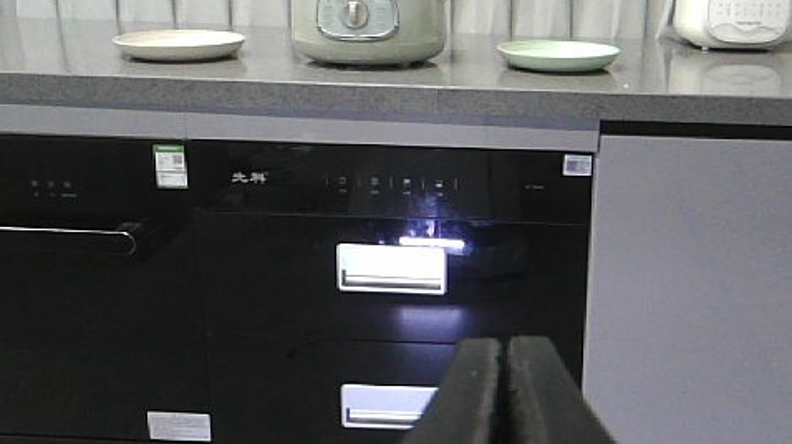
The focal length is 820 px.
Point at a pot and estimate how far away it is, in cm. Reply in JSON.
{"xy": [347, 19], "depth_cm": 118.6}
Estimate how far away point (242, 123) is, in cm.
115.9
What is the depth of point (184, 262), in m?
1.227
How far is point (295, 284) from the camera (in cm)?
123.4
